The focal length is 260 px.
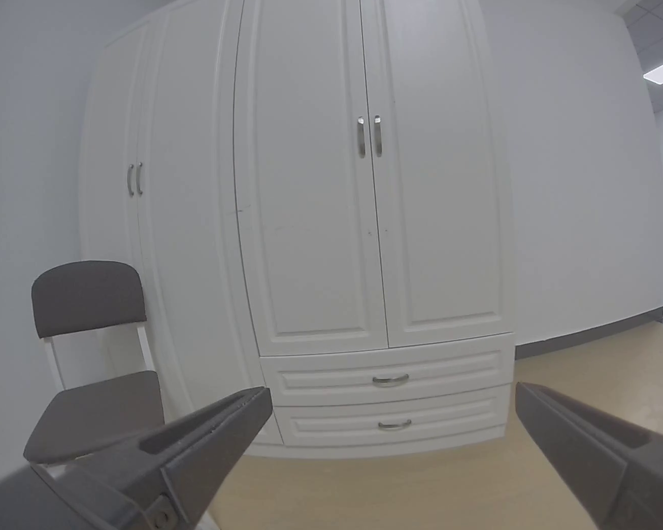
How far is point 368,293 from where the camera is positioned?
72.7 centimetres

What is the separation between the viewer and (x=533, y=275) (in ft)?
3.698

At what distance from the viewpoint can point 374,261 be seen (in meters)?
0.712

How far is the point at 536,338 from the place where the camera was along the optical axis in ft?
3.840

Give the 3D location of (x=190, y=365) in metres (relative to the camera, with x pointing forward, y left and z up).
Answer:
(0.864, 0.507, -0.348)

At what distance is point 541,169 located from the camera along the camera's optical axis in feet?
3.409

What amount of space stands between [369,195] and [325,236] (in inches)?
6.45

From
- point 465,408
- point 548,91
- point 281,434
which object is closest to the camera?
point 465,408

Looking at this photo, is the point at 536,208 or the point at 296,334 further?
the point at 536,208

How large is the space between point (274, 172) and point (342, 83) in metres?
0.317

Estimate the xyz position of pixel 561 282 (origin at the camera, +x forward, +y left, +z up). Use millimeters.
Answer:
(1100, -1255, -106)

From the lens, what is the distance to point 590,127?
3.066 feet

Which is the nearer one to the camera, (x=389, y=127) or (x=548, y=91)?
(x=389, y=127)

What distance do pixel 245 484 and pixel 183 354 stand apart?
0.496m

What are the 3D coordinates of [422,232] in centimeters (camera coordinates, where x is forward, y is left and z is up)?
(67.9, -24.5, 8.8)

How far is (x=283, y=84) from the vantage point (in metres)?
0.685

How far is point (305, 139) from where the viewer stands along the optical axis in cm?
69.7

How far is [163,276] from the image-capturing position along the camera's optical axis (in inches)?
32.68

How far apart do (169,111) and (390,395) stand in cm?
116.7

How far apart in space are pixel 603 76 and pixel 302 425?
249.6cm

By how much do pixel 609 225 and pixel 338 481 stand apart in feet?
6.204

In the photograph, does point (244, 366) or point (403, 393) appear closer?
point (403, 393)

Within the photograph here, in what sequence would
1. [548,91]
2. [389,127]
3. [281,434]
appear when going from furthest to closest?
[548,91] > [281,434] > [389,127]
